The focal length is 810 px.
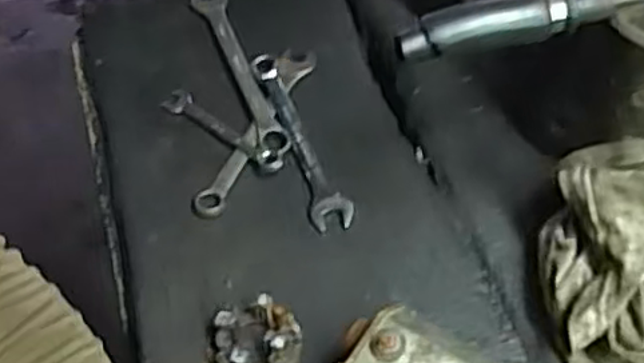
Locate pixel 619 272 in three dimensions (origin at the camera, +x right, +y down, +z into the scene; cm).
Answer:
(19.4, 6.0, 54.9)

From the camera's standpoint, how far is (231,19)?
33.25 inches

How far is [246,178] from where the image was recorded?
28.25 inches

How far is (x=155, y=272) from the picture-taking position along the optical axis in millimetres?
671

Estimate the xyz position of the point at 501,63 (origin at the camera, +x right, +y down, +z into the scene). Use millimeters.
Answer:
(160, -106, 743)

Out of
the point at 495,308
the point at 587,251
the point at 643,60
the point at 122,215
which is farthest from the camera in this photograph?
the point at 122,215

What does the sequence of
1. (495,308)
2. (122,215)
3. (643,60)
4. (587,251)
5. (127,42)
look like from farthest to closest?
(127,42) > (122,215) > (495,308) > (587,251) > (643,60)

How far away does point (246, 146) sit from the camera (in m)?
0.740

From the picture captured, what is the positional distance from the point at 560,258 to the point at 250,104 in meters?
0.322

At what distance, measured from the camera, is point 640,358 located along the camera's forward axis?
0.568m

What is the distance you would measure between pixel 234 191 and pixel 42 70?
1378mm

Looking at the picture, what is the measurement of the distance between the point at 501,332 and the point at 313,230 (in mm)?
176

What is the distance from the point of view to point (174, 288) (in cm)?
66.5

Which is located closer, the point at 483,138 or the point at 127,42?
the point at 483,138

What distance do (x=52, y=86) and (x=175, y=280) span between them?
4.545 ft

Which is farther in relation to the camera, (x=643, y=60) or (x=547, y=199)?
(x=547, y=199)

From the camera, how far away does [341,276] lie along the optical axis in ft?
2.202

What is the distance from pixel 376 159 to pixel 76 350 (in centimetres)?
48.8

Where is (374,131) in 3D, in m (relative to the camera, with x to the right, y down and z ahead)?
(0.048, -0.047, 0.761)

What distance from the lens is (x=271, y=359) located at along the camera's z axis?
0.600 m

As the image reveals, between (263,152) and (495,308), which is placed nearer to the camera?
(495,308)

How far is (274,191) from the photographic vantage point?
0.716m

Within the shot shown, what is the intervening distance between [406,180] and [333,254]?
3.89 inches
